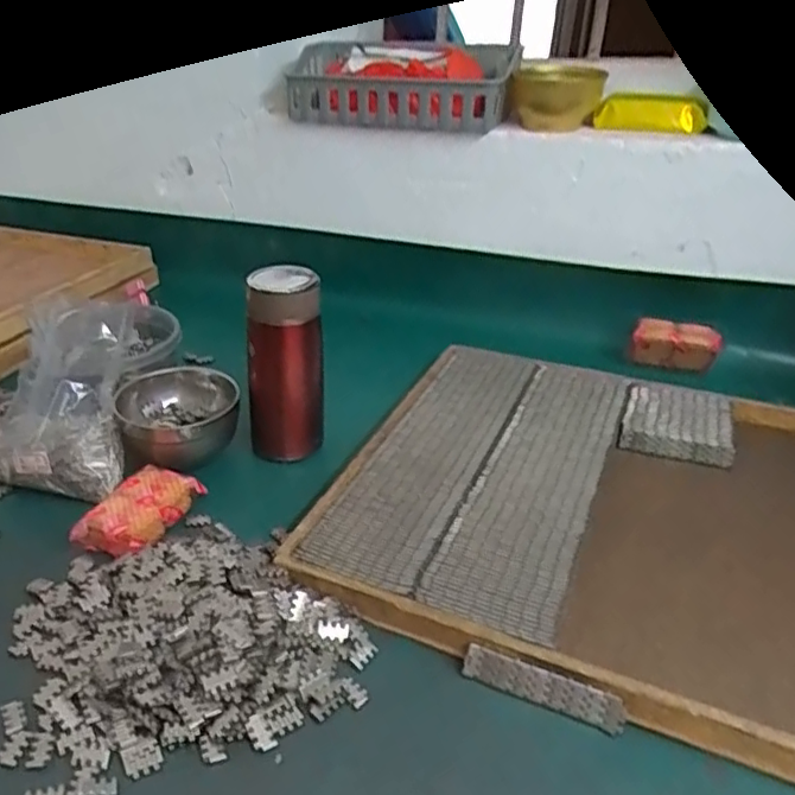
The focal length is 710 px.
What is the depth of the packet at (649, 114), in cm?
73.5
